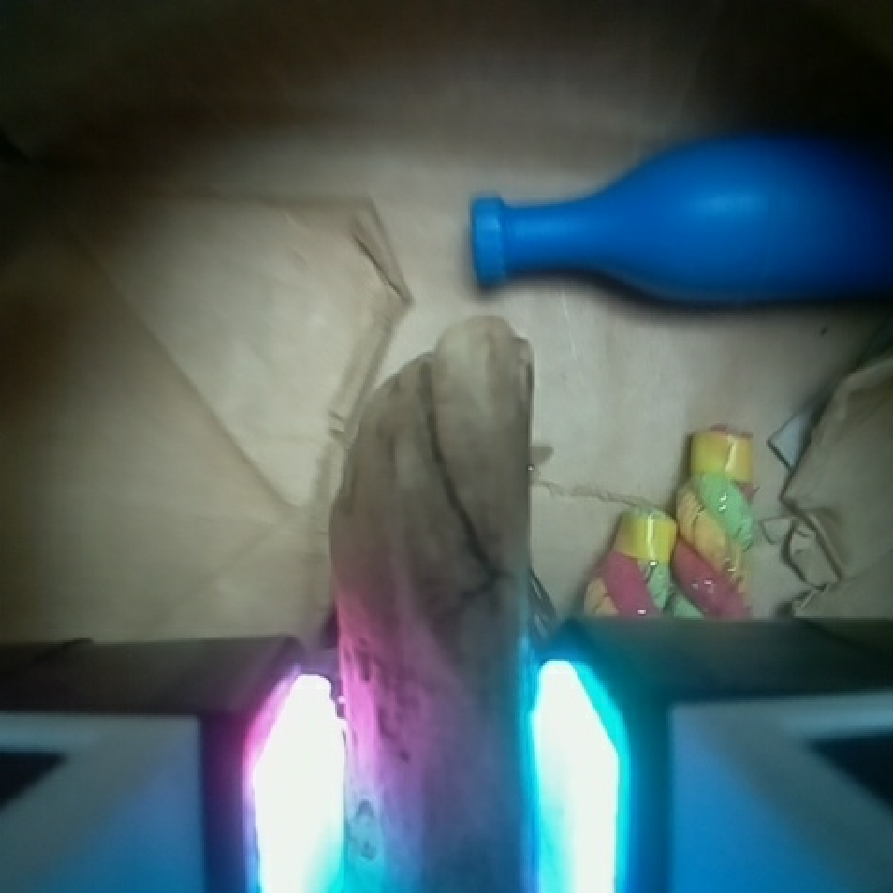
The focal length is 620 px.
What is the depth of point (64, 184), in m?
0.14
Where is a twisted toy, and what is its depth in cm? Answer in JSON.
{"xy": [682, 528], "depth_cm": 13.8}
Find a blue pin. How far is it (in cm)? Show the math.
Location: (736, 218)
Endpoints: (746, 137), (746, 304)
Apparent span = 304 - 137 = 167 px
Actual span ≈ 3.4 cm
Depth = focal length · actual span / apparent span = 620 · 3.4 / 167 = 12.6 cm
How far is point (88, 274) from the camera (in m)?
0.14
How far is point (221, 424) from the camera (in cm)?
14.5
